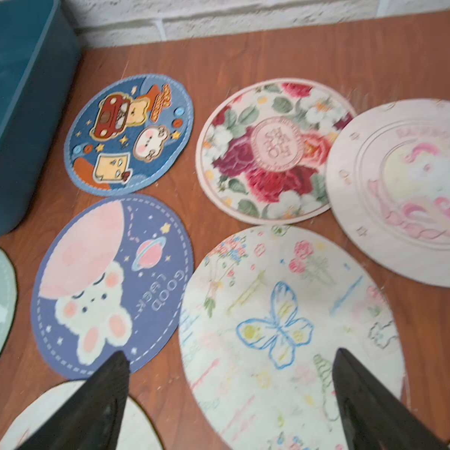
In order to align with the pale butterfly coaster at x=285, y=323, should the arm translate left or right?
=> right
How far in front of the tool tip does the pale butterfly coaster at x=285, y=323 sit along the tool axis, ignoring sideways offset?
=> 9.1 cm
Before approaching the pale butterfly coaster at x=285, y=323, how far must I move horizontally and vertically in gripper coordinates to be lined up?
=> 4.3 cm right, then 7.7 cm down
